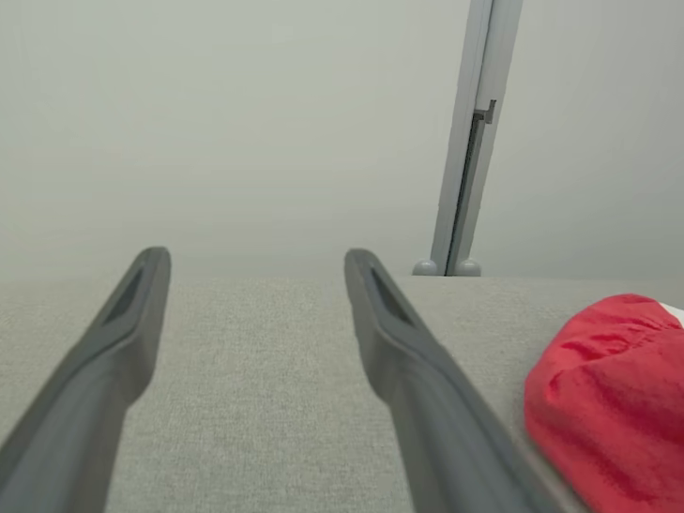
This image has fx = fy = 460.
What is the depth value of point [653, 380]? Answer in centimeters. I'd say 25 cm.
depth check: point [326, 323] vs point [15, 395], which is farther I'd go with point [326, 323].
Quick sanity check: point [374, 460] more than 10 cm out from the camera? Reply YES or NO. YES
